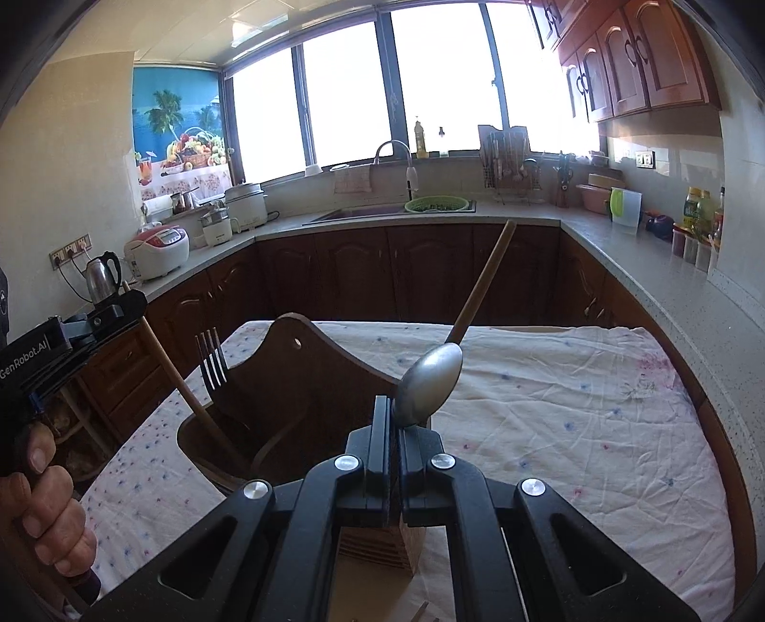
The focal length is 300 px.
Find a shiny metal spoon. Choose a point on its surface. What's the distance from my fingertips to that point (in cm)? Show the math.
Where the fingertips would meet: at (391, 409), depth: about 12.9 cm
Shiny metal spoon: at (426, 385), depth: about 10.1 cm
Ahead = object depth - fingertip depth = 10.1 - 12.9 = -2.8 cm
Right of the fingertips: about 1.2 cm
Down from the fingertips: about -1.7 cm
Straight-line distance = sqrt(ahead^2 + right^2 + down^2) = sqrt((-2.8)^2 + 1.2^2 + (-1.7)^2) = 3.5 cm
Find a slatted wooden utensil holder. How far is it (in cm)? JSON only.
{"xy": [301, 389], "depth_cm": 16.2}
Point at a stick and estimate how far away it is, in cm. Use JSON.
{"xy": [152, 342], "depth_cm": 13.9}
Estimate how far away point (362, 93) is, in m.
1.468
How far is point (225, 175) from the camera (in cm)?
180.7
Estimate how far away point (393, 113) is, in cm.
148.5
